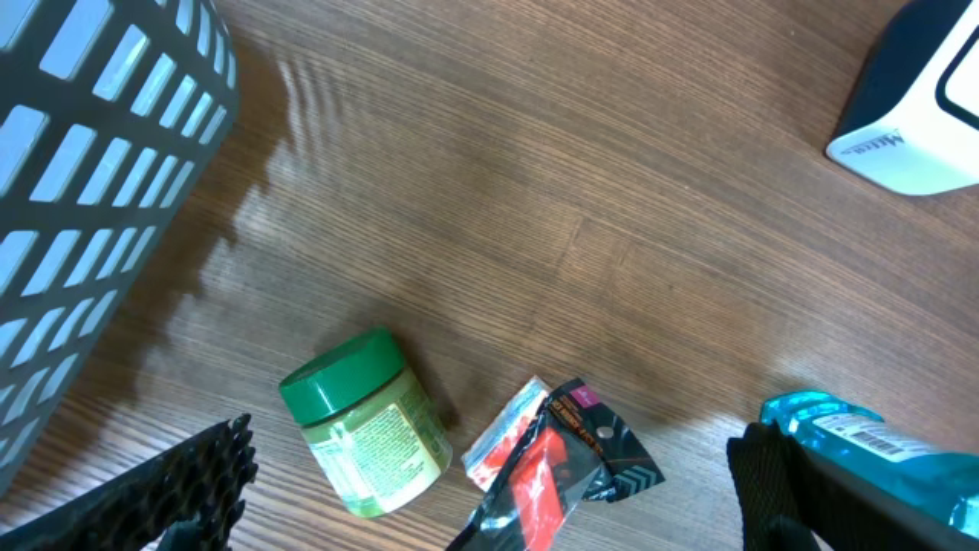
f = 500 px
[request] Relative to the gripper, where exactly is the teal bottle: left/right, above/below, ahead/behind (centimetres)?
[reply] Right: 20.3 cm, down: 11.1 cm and forward: 9.4 cm.
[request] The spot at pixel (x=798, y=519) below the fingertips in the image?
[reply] Yes.
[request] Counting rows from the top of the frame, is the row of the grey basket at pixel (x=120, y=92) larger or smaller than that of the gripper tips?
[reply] Smaller.
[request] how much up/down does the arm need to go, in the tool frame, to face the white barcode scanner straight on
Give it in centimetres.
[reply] Up: 1.5 cm.
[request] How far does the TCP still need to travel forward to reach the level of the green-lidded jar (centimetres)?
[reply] About 12.1 cm.
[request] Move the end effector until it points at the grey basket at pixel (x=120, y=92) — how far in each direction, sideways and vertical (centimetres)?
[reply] Left: 11.7 cm and up: 5.6 cm.
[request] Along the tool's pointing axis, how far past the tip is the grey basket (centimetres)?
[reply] About 9.5 cm.
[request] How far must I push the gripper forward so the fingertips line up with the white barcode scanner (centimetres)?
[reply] About 23.8 cm.
